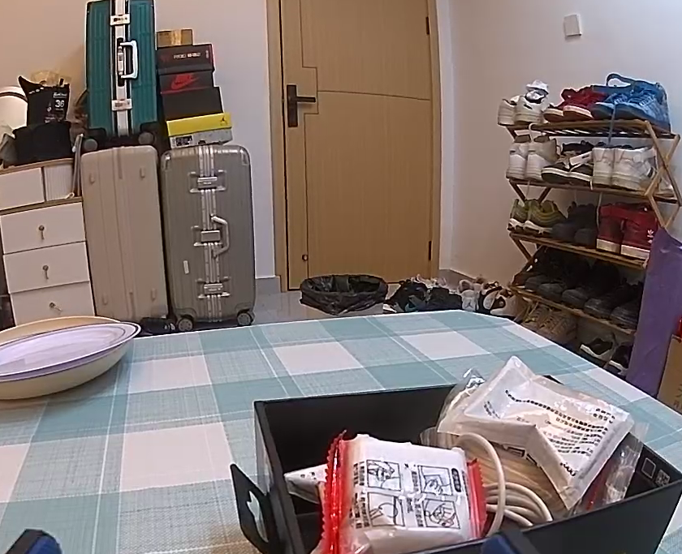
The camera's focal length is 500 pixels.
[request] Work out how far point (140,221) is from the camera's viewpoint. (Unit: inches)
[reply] ~71.2 in
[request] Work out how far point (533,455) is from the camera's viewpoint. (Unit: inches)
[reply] ~7.8 in
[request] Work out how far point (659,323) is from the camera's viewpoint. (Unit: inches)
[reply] ~49.0 in
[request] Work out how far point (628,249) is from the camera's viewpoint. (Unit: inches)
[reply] ~54.7 in
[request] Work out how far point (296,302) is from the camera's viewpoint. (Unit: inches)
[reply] ~94.5 in
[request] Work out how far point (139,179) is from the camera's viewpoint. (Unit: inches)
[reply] ~69.9 in
